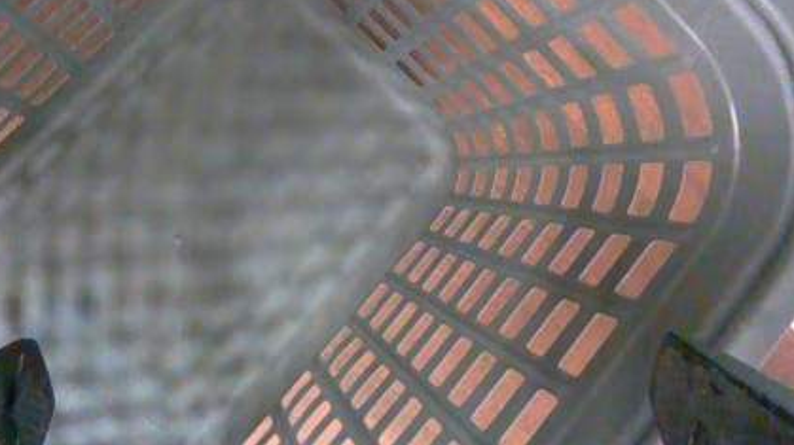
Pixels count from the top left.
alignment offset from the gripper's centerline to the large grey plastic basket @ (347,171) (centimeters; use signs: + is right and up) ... (-1, -12)
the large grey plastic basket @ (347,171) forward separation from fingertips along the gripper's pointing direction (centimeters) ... 30
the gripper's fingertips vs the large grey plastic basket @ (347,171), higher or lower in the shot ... lower
